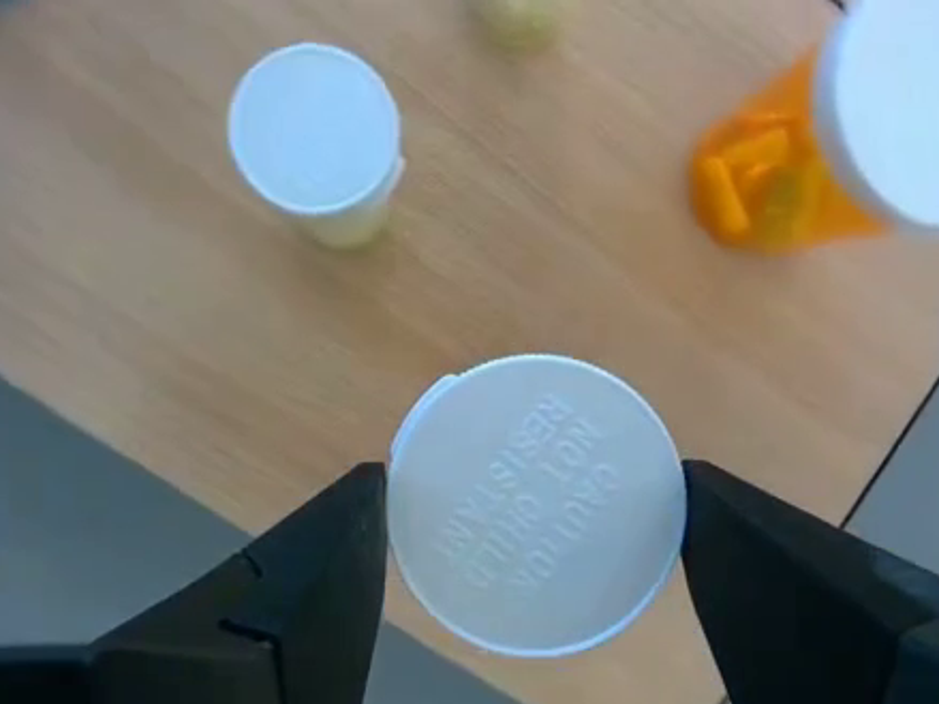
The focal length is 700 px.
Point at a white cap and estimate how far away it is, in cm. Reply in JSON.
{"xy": [537, 493], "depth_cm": 9.9}
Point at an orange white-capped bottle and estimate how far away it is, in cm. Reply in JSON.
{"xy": [907, 131], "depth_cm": 11.3}
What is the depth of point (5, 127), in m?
0.16
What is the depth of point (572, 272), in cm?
17.3
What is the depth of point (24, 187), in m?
0.16
